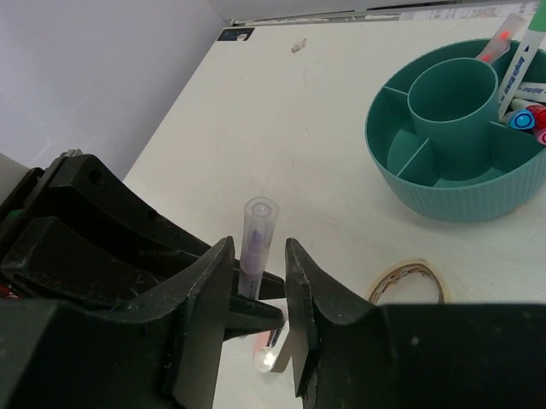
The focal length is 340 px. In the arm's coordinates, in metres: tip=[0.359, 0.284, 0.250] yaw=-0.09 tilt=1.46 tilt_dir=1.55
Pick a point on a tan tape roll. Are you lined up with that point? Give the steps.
Tan tape roll: pixel (414, 266)
Where the gripper would land if it went straight down: (259, 246)
Error right in the image ~ 0.035 m
Error up in the image ~ 0.058 m (measured parallel to the ground, though from here the point appears below the landing spot)
Image right, in the arm's axes = (cos(yaw), sin(yaw)) = (cos(-0.09), sin(-0.09)) = (0.996, -0.090)
Image up, in the arm's axes = (-sin(yaw), cos(yaw)) = (0.090, 0.996)
Move = error right * image right + error up * image up = 0.035 * (0.996, -0.090) + 0.058 * (0.090, 0.996) = (0.040, 0.055) m
Target = tip + move = (0.359, 0.284) + (0.040, 0.055) = (0.399, 0.339) m
Distance to move = sqrt(0.040**2 + 0.055**2) = 0.068 m
Lined up (within 0.02 m)? 0.068 >= 0.02, so no
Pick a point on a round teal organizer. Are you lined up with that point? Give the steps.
Round teal organizer: pixel (457, 166)
Where the gripper would land if it went straight down: (259, 246)
Error right in the image ~ 0.095 m
Error up in the image ~ 0.125 m
Image right, in the arm's axes = (cos(yaw), sin(yaw)) = (cos(-0.09), sin(-0.09)) = (0.996, -0.090)
Image up, in the arm's axes = (-sin(yaw), cos(yaw)) = (0.090, 0.996)
Move = error right * image right + error up * image up = 0.095 * (0.996, -0.090) + 0.125 * (0.090, 0.996) = (0.106, 0.116) m
Target = tip + move = (0.359, 0.284) + (0.106, 0.116) = (0.465, 0.400) m
Distance to move = sqrt(0.106**2 + 0.116**2) = 0.157 m
Lined up (within 0.02 m)? 0.157 >= 0.02, so no
